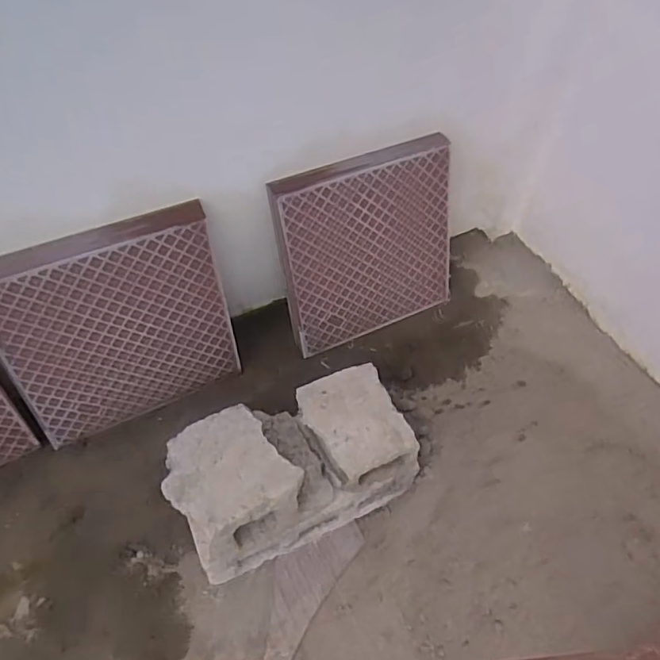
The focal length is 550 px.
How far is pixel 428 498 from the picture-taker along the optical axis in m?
0.990

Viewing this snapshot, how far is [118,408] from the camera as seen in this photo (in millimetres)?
1065

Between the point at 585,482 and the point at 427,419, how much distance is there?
0.291 meters

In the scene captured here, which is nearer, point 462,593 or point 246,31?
point 246,31

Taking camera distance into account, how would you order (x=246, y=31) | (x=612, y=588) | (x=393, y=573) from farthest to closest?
1. (x=393, y=573)
2. (x=612, y=588)
3. (x=246, y=31)

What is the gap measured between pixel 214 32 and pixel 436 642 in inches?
36.81

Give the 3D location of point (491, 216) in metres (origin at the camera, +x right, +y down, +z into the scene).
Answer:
(0.388, -0.272, 1.334)

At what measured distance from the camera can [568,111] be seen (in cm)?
102.3

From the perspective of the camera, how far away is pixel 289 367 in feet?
3.950

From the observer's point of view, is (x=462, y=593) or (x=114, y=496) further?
(x=114, y=496)

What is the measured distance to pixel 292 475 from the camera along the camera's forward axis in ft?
2.769

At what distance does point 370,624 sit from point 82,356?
664 millimetres

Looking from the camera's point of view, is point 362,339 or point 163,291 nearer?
point 163,291

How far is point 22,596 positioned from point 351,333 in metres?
0.765

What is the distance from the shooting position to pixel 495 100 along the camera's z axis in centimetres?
101.5

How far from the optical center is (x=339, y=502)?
93.5cm

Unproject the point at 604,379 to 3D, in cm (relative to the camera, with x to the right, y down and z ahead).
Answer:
(59.7, 10.8, 120.4)

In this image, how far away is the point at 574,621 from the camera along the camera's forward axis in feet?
2.727

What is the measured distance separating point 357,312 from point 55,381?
0.601m

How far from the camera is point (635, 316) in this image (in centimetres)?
120.8

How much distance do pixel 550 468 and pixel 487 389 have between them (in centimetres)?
24.9

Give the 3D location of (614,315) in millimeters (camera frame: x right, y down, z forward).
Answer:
(642, -33, 1252)

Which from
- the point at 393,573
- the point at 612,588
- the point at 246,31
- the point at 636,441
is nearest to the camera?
the point at 246,31
